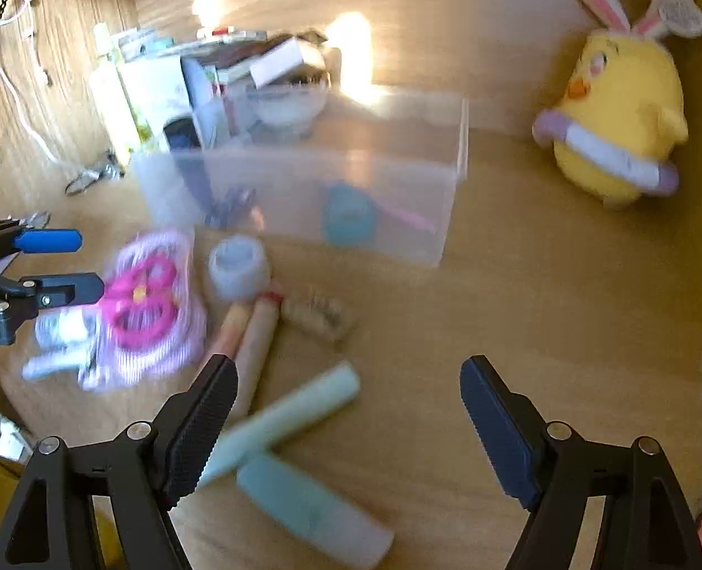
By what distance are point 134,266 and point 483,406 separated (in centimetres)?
21.2

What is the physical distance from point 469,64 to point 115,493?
0.461 m

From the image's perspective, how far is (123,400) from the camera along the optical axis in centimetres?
16.5

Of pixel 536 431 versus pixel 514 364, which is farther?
pixel 514 364

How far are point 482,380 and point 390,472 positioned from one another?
0.077 meters

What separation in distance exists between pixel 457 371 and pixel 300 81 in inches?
14.75

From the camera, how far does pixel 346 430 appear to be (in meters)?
0.155

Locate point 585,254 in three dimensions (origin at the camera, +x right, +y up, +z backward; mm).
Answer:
(184, 22, -226)

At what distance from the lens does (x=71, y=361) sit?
16.8 centimetres

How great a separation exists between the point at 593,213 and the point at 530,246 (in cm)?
10.3

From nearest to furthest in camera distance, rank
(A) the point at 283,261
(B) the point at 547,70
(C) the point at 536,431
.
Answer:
(C) the point at 536,431 < (A) the point at 283,261 < (B) the point at 547,70

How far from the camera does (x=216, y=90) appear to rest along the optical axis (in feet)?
1.154

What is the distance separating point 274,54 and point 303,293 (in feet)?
1.005

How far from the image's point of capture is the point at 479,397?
9.3cm

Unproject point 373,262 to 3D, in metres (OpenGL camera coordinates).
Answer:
(0.015, 0.015, -0.233)

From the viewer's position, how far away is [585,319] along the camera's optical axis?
18.6 cm

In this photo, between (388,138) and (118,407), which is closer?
(118,407)

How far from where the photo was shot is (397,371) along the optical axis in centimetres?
17.6

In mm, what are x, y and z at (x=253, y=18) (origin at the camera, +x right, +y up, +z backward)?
(-136, 373, -362)

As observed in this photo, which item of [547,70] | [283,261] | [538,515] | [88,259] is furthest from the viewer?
[547,70]

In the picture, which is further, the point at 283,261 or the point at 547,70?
the point at 547,70

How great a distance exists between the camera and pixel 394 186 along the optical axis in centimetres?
19.1

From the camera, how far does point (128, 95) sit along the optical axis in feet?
1.063
